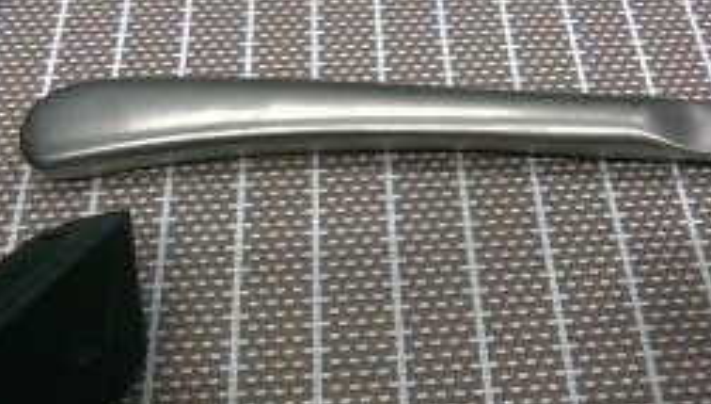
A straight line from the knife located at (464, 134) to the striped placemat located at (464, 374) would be 4.1 cm long.
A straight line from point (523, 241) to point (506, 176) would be 1.3 cm long.
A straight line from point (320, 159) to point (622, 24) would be 6.8 cm long.
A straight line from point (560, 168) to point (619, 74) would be 2.5 cm long.
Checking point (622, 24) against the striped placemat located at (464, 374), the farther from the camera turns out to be point (622, 24).
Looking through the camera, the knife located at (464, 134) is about 10.7 cm away.
